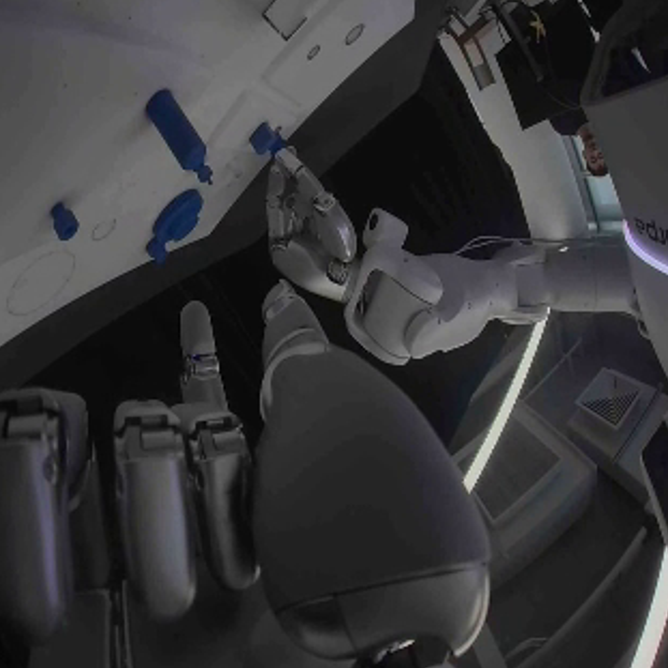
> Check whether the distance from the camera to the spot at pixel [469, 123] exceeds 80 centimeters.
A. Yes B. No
A
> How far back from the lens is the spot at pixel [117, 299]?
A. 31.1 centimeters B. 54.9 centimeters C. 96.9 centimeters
A
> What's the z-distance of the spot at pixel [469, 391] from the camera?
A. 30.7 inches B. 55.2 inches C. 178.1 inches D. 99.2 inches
B
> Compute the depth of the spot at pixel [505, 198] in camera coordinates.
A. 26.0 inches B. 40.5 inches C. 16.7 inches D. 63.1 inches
D
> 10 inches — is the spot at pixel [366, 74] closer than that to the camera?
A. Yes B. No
B
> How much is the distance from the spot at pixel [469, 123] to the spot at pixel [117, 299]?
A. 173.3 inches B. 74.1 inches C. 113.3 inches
B
